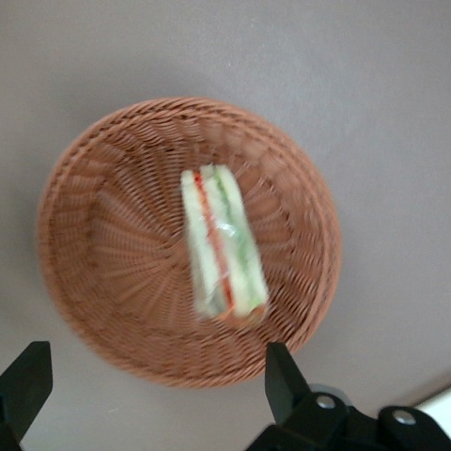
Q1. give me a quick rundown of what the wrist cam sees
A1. A round brown woven basket sits on a plain grey surface with a wrapped sandwich inside it. Black gripper fingers show at the bottom left and bottom right. There's also a bit of something white at the lower right edge.

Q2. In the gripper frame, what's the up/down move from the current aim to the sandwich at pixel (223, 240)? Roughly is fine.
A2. Up: 21 mm.

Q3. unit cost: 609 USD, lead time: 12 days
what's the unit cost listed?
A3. 609 USD

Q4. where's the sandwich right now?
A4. The sandwich is inside the round woven basket.

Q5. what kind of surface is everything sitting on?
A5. Plain smooth grey surface

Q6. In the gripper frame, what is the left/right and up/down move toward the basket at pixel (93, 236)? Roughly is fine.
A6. Left: 90 mm, up: 6 mm.

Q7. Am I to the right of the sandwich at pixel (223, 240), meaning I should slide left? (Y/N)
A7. N.

